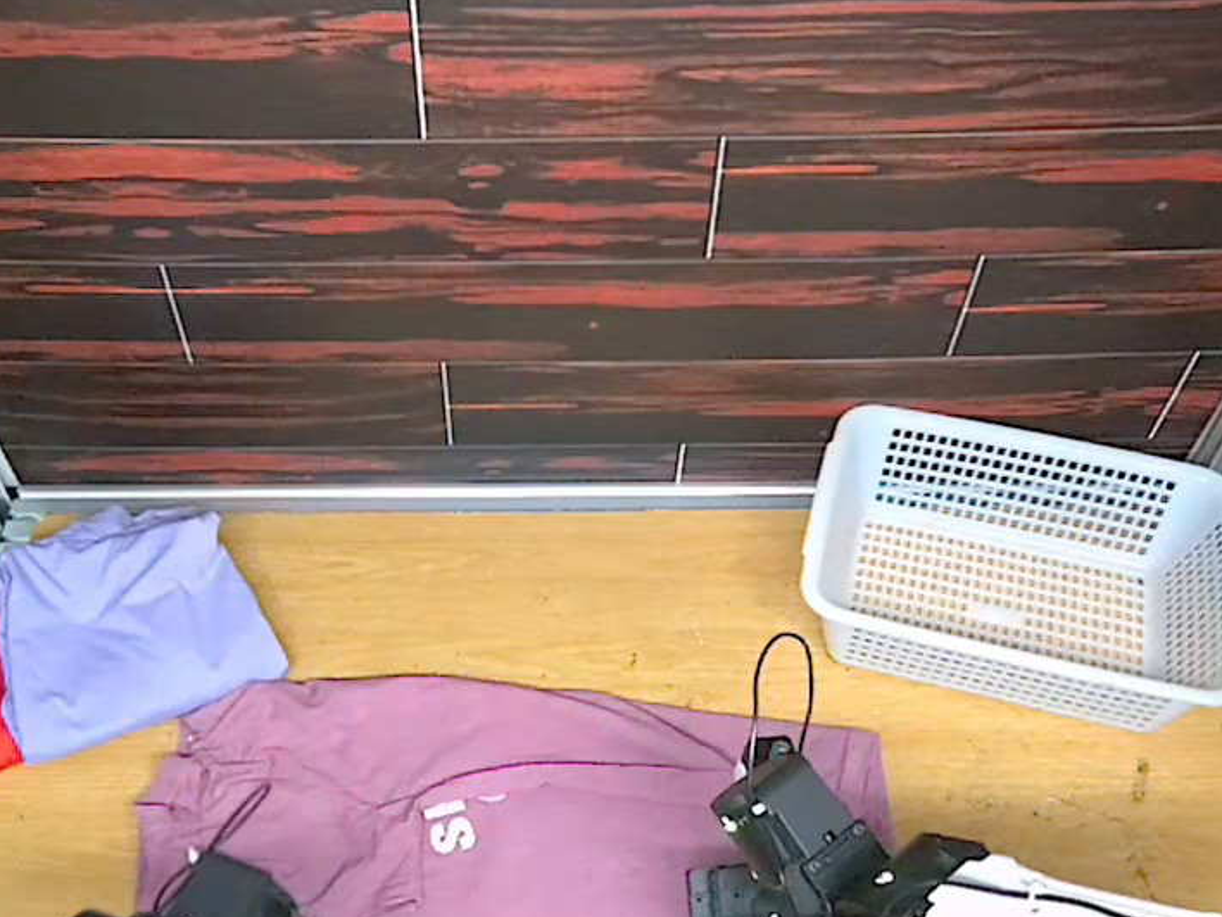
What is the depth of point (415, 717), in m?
1.060
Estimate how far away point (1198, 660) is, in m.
1.030
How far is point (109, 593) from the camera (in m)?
1.075
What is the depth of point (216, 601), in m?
1.085
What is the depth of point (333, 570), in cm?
118.1
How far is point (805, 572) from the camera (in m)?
1.041
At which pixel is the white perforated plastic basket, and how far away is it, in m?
(1060, 575), 1.159 m
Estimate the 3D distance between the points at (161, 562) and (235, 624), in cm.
8.1
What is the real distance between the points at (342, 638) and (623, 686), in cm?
25.3
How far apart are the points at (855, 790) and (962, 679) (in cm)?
13.3
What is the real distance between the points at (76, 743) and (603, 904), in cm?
44.0
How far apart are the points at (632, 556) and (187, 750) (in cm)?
43.7
